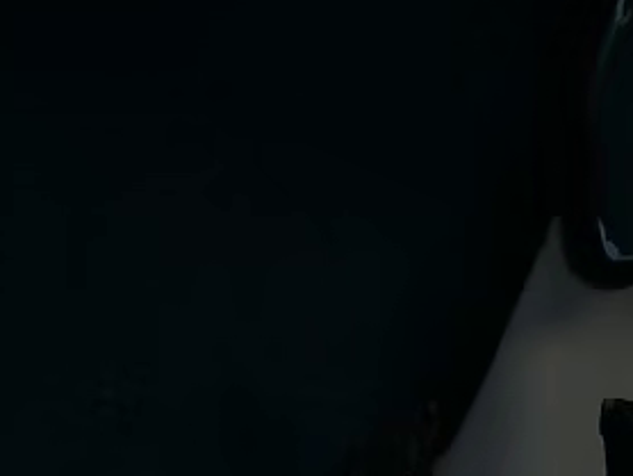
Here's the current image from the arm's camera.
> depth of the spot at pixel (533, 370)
Looks like 589 mm.
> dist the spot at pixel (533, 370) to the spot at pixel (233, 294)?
My estimate is 197 mm.
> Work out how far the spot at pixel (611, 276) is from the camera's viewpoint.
The camera is 573 mm from the spot at pixel (611, 276).
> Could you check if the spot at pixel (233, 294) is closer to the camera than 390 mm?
No
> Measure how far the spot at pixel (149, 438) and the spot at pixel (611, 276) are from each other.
About 307 mm, straight-line.
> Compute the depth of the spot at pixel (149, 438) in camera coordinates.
Looks like 588 mm.
